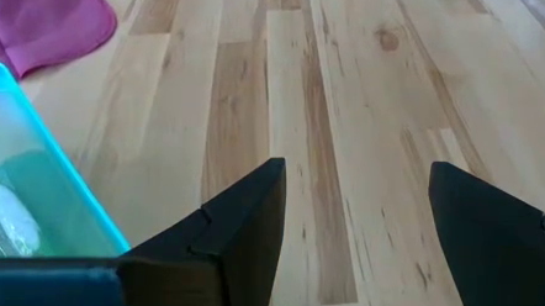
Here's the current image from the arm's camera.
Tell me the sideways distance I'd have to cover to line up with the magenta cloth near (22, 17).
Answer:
Something like 28.7 cm to the left.
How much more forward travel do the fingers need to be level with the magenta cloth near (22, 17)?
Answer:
Estimated 27.4 cm.
